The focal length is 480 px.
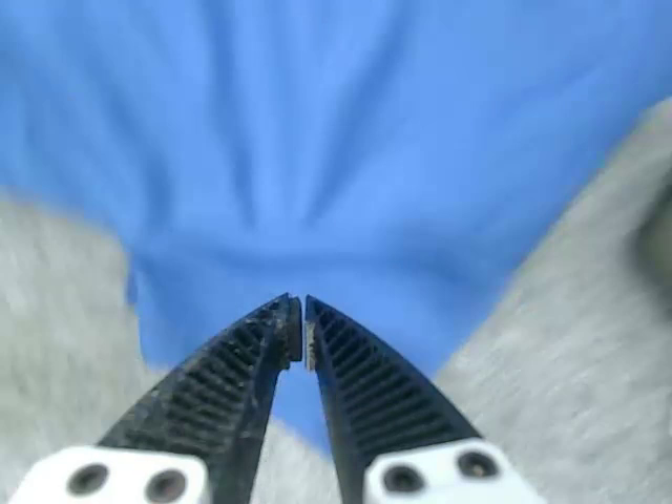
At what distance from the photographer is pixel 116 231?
17.7 cm

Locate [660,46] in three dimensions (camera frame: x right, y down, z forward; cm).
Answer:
(10.4, -6.3, 14.9)

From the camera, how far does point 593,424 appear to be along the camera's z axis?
19.7cm

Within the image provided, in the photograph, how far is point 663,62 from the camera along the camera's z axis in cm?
15.1

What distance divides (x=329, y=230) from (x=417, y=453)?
0.343ft

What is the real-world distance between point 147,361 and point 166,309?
0.026 m

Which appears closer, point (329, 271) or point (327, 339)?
point (327, 339)

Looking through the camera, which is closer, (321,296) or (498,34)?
(498,34)

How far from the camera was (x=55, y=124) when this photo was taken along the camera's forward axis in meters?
0.163

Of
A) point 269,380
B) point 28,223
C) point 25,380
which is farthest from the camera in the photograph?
point 25,380

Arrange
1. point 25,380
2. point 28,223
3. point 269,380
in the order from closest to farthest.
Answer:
point 269,380 → point 28,223 → point 25,380

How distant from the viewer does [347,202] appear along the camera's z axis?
0.557 feet

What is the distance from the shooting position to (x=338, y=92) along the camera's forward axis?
0.158 metres

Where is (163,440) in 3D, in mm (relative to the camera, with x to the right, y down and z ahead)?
(-29, 33, 82)

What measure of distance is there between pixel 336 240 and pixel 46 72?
11.2 cm

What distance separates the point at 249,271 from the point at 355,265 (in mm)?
40

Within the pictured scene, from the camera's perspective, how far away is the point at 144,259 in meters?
0.180

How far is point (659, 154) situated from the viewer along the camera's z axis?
0.524 ft

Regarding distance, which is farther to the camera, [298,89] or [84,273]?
[84,273]

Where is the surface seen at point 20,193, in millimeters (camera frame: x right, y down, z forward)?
(-112, -19, 173)

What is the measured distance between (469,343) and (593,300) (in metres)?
0.048

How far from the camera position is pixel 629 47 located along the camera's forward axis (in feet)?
0.491

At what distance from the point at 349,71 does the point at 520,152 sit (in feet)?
0.208
